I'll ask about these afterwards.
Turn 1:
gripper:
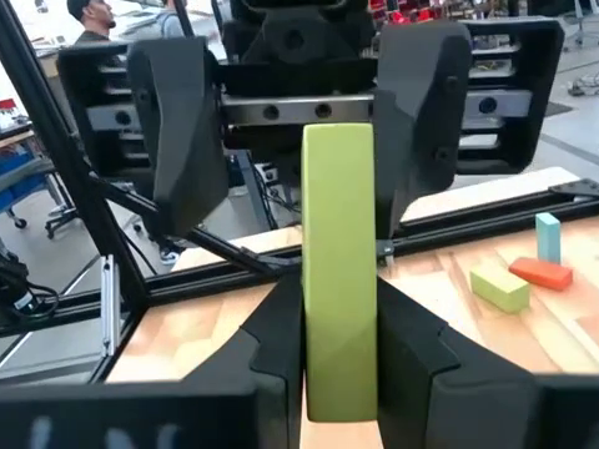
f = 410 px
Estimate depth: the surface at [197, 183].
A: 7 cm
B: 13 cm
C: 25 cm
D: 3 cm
B: 13 cm
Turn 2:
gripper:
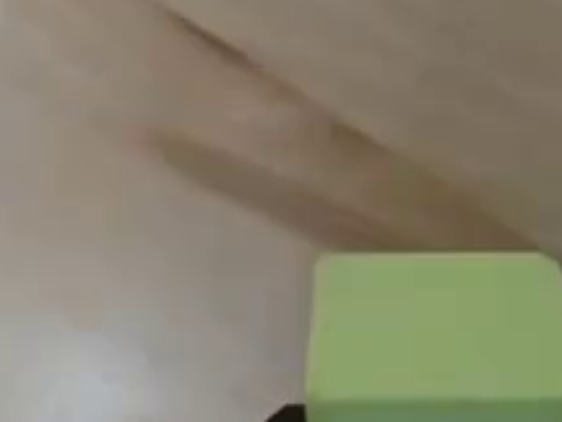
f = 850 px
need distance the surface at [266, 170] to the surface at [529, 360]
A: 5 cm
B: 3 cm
A: 5 cm
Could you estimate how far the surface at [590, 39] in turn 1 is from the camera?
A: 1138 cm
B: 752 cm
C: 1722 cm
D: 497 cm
D: 497 cm
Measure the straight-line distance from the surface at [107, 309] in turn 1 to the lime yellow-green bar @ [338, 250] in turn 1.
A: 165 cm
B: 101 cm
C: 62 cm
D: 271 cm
C: 62 cm
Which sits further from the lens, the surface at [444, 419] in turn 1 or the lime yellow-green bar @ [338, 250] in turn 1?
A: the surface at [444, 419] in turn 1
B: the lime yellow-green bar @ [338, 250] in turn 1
B: the lime yellow-green bar @ [338, 250] in turn 1
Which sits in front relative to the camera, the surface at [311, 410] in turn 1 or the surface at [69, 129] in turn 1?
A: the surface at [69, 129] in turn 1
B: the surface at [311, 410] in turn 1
B: the surface at [311, 410] in turn 1
